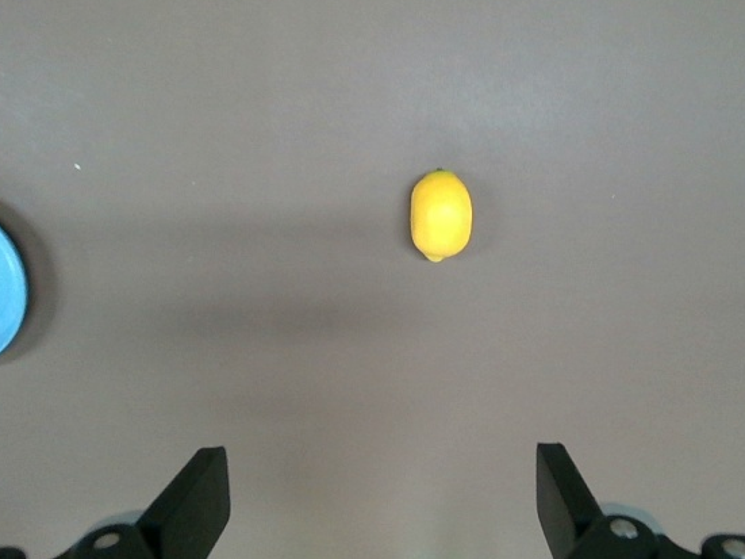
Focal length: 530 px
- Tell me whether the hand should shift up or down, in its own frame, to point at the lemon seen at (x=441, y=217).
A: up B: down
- A
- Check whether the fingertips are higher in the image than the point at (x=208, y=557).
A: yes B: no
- A
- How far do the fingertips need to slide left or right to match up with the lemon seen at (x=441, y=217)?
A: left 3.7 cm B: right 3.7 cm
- B
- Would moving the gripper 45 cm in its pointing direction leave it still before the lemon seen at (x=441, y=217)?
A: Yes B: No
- B
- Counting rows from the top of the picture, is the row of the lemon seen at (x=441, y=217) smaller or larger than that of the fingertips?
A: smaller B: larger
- A
